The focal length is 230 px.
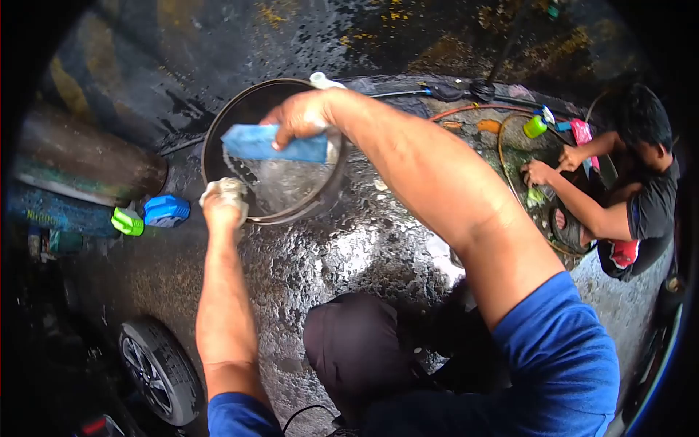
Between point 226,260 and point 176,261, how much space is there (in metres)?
0.784

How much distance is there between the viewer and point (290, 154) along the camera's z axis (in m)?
0.325

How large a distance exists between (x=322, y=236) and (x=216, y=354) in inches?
20.64

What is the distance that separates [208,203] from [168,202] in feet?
1.974

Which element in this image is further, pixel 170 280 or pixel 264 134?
pixel 170 280

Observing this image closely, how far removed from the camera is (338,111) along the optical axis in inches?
9.41

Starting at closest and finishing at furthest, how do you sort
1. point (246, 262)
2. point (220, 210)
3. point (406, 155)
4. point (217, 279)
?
1. point (406, 155)
2. point (217, 279)
3. point (220, 210)
4. point (246, 262)

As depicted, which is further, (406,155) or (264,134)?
(264,134)

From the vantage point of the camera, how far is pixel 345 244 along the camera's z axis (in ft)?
2.359

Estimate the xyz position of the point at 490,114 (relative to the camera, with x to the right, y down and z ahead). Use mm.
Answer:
(592, -483, 720)

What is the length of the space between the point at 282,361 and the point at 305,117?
2.637 ft

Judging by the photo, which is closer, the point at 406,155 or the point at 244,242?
the point at 406,155

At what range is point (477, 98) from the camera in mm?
710

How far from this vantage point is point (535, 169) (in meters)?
0.554

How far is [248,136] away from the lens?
0.307 meters

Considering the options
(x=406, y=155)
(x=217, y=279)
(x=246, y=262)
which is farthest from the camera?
(x=246, y=262)

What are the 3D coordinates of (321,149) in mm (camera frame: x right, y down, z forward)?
(-43, -117, 318)

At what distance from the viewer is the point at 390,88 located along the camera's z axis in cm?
76.2

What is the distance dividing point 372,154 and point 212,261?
0.285 m

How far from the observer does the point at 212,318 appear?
0.262m

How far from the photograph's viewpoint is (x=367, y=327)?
1.167ft

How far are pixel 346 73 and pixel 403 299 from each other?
2.730ft

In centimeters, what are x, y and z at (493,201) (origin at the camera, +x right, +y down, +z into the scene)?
(12.5, -2.3, 16.7)
